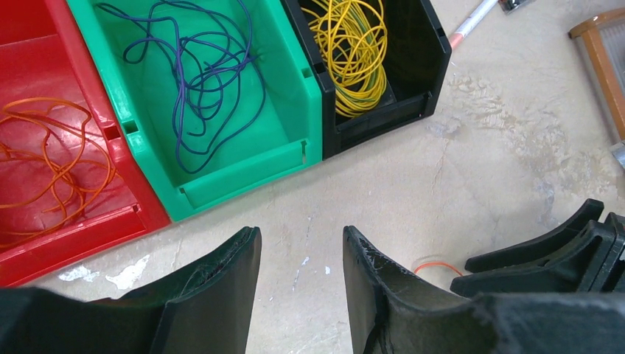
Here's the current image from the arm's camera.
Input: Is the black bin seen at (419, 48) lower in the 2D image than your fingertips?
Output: nope
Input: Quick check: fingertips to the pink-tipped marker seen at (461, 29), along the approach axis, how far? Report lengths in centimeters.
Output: about 27.9 cm
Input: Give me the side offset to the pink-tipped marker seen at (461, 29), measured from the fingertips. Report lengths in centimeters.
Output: 16.9 cm to the right
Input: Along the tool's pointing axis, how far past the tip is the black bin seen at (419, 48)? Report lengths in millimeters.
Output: about 183 mm
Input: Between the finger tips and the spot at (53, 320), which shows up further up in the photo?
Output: the finger tips
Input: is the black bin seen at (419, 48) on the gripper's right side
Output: yep
